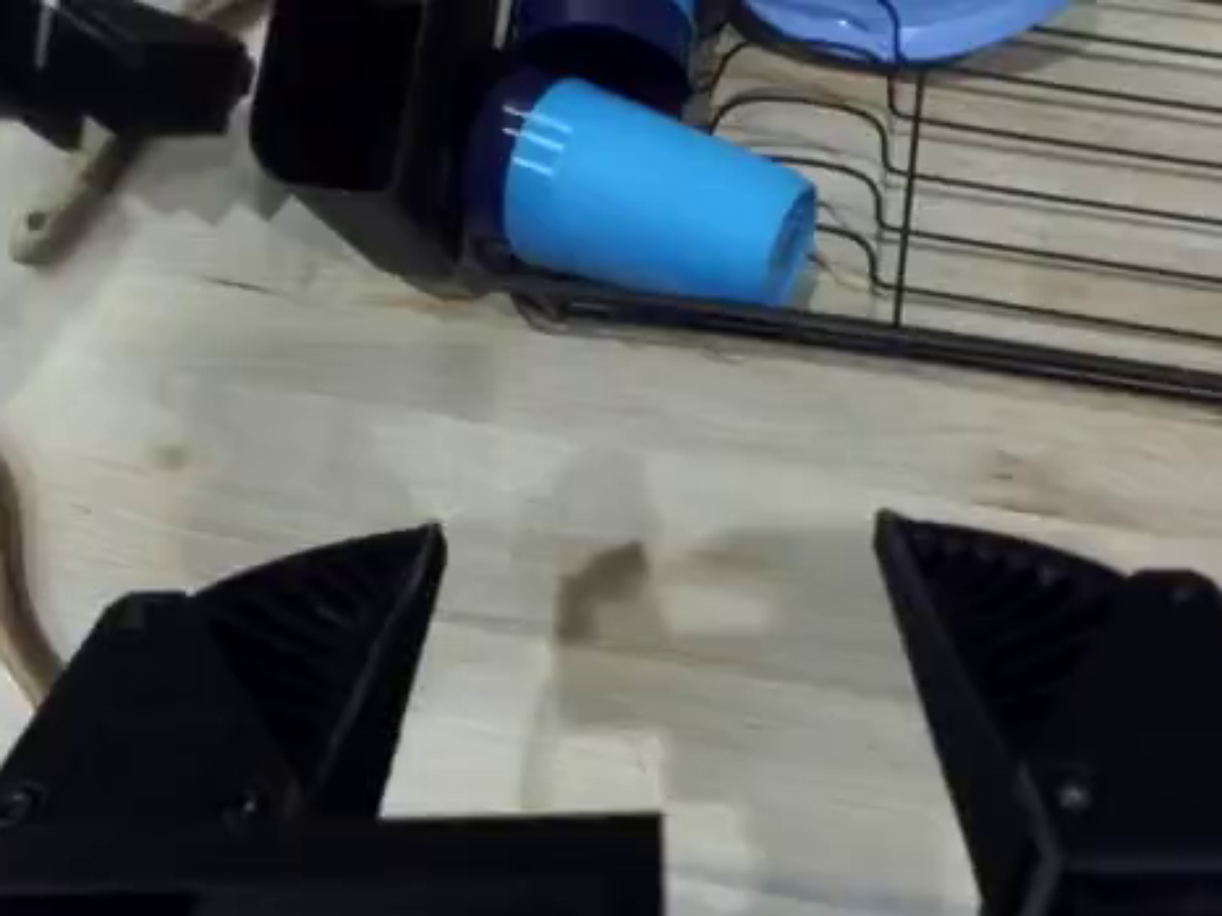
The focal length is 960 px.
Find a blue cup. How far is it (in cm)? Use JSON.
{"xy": [626, 200], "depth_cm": 34.6}
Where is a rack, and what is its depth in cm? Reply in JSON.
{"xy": [1110, 223], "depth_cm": 44.8}
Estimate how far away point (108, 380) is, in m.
0.442
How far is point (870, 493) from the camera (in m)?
0.432
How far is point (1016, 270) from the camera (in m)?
0.445
